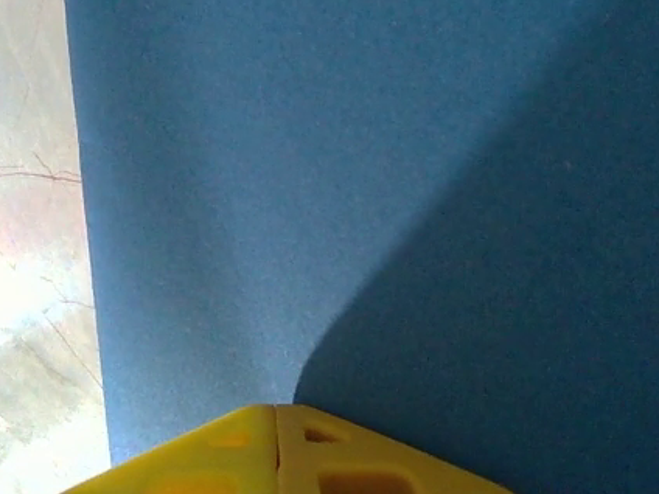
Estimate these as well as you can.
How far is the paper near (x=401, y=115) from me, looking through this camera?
6.6 centimetres.
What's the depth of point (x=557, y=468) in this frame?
6.9 centimetres.
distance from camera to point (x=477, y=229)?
6.5 centimetres.
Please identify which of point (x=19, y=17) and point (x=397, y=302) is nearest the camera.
Point (x=397, y=302).
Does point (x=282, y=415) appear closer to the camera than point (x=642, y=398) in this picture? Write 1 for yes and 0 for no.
0
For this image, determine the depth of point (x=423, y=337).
7.4 centimetres.
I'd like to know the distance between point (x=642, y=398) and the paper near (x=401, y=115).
3.6 centimetres.
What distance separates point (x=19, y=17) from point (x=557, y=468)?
11.1 centimetres.
